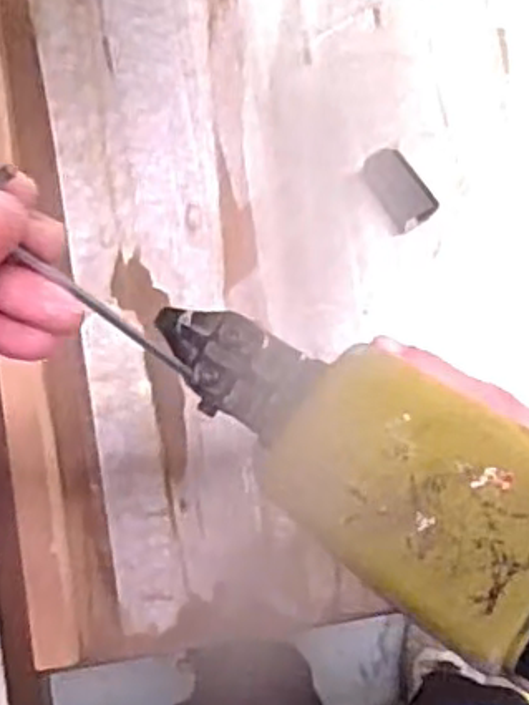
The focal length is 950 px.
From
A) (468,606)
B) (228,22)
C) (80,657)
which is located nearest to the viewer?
(468,606)

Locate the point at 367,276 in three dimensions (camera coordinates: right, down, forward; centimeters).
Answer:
(5.6, -4.0, 51.0)

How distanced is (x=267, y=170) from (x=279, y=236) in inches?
1.52

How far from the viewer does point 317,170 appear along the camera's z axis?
1.734ft

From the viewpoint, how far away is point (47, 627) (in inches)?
19.33

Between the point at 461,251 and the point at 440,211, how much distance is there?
0.02m

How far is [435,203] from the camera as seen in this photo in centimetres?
50.8

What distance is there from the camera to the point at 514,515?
229 mm

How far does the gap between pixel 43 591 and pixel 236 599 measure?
9.9 cm

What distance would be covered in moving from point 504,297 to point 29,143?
0.898 ft

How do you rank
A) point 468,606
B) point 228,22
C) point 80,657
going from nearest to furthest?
1. point 468,606
2. point 80,657
3. point 228,22

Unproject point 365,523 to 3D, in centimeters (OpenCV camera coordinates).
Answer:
(2.7, 4.6, 24.9)

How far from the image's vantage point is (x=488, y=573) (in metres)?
0.23

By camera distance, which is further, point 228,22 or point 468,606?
point 228,22

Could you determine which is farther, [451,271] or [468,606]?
[451,271]

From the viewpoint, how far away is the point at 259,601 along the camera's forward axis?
1.664ft

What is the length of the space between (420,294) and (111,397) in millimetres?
175

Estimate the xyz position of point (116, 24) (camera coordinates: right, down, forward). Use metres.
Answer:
(-0.080, -0.180, 0.553)

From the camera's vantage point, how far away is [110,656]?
50.0 centimetres

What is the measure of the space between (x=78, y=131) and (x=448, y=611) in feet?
1.29

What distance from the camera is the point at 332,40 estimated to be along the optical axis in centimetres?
53.8

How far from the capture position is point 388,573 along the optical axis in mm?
241
